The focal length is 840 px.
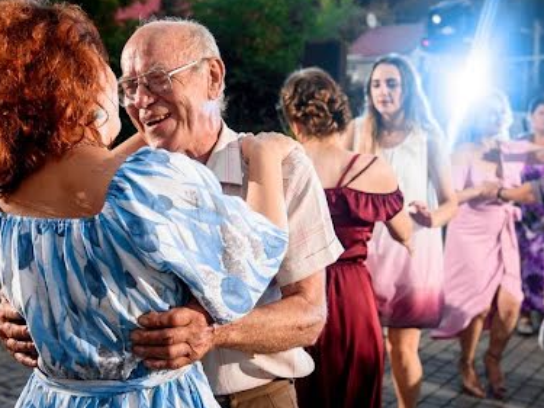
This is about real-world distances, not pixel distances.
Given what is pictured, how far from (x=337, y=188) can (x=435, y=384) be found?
10.7 ft

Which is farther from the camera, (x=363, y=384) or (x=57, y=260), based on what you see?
(x=363, y=384)

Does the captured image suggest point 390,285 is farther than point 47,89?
Yes

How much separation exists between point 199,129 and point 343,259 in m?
1.36

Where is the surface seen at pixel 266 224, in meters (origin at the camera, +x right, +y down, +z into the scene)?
(-0.01, 0.04, 1.76)

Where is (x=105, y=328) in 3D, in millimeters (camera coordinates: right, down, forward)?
(-327, 245, 1628)

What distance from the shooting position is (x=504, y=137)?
6987 millimetres

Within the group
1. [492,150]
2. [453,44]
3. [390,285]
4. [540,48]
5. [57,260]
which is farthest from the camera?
[540,48]

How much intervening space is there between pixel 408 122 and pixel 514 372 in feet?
9.22

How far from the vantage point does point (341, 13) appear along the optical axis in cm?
4700

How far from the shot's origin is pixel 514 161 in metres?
7.09

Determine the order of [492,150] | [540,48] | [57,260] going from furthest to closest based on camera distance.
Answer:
[540,48]
[492,150]
[57,260]

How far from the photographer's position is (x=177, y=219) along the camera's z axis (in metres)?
1.56

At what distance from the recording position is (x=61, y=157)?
65.4 inches

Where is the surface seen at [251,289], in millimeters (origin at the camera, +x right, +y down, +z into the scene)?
(-42, 179, 1731)

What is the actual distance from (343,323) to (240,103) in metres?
20.3

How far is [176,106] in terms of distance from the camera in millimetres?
2268

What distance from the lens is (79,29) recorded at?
1690 mm

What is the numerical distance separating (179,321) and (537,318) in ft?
22.4

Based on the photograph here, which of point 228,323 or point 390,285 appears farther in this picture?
point 390,285

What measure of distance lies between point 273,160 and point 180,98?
14.9 inches

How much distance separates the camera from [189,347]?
5.42 ft

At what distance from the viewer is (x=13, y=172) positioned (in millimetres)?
1652
